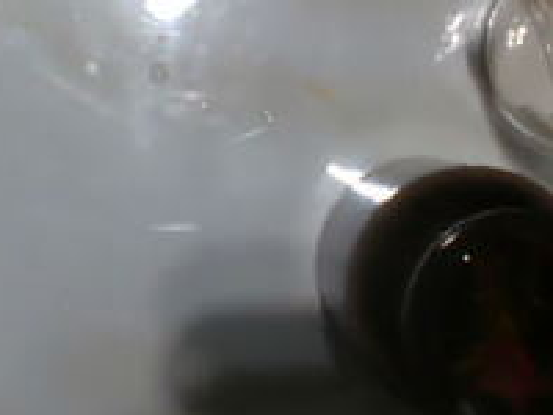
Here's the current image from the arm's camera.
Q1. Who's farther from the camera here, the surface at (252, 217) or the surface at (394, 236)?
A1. the surface at (252, 217)

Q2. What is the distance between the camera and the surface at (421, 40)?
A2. ~13.0 inches

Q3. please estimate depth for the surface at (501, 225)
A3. ~8.9 inches

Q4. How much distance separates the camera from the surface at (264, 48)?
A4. ~12.9 inches

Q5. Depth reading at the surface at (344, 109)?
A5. ~13.0 inches

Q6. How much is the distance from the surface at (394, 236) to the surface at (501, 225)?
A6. ~0.9 inches

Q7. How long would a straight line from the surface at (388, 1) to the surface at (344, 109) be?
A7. ~1.2 inches

